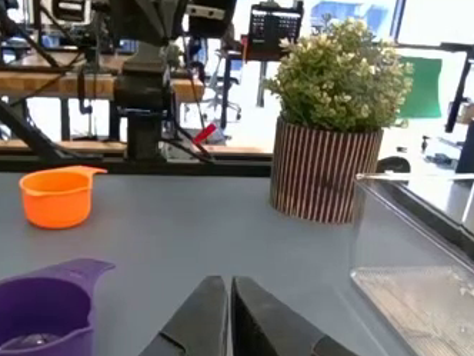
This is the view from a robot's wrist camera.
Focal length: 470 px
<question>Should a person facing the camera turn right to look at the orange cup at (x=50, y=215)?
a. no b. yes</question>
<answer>b</answer>
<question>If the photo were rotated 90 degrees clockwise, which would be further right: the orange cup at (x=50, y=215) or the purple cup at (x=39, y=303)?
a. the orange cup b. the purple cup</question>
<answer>a</answer>
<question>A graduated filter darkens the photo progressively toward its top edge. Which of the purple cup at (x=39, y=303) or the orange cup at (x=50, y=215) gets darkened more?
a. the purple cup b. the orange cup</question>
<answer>b</answer>
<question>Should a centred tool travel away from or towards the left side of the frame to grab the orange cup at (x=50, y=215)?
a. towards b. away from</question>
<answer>a</answer>
